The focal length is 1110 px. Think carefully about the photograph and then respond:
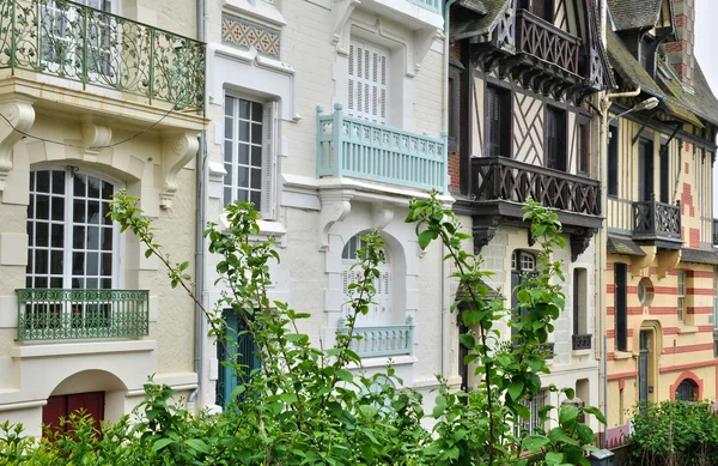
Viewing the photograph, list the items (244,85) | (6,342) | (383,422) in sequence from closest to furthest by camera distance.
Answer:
(383,422) < (6,342) < (244,85)

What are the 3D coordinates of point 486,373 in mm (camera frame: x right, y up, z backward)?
(751, -825, -6566)

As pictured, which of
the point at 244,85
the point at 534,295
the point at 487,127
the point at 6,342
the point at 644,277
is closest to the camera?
the point at 534,295

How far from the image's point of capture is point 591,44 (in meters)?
22.3

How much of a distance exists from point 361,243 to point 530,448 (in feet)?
35.6

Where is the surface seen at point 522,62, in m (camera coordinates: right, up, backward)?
(2.97, 3.09, -20.27)

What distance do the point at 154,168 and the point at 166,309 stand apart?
1.66 metres

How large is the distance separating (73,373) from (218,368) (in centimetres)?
260

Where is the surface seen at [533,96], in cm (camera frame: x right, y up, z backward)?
(336, 263, -2150)

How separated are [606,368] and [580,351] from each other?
47.8 inches

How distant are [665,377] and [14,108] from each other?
66.3 ft

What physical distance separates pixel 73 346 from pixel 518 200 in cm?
1009

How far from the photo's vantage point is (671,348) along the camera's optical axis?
2753cm

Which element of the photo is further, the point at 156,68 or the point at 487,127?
the point at 487,127

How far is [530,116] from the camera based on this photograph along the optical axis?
2142 cm

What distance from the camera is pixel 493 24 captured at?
18.8 metres

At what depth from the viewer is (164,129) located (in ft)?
41.9

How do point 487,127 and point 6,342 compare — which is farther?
point 487,127

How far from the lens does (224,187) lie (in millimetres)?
14484

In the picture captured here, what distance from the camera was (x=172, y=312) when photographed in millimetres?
13133

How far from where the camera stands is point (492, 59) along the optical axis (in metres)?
19.7

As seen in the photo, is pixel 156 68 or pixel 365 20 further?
pixel 365 20

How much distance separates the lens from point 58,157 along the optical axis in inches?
464
